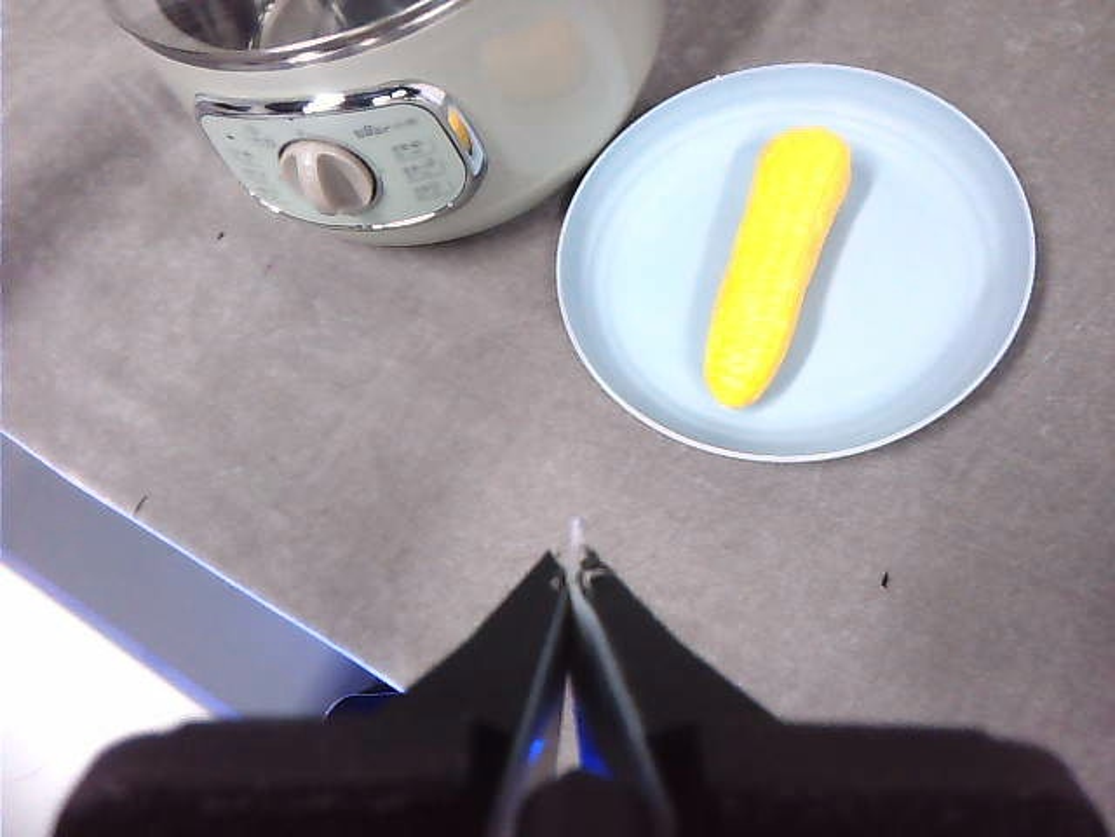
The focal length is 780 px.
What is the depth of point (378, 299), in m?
0.416
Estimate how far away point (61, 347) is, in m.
0.449
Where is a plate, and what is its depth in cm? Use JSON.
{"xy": [941, 297], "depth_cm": 34.5}
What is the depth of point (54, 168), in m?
0.509
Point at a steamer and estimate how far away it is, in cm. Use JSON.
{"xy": [385, 122], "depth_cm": 31.3}
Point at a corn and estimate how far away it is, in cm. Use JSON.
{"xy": [776, 260], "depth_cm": 33.0}
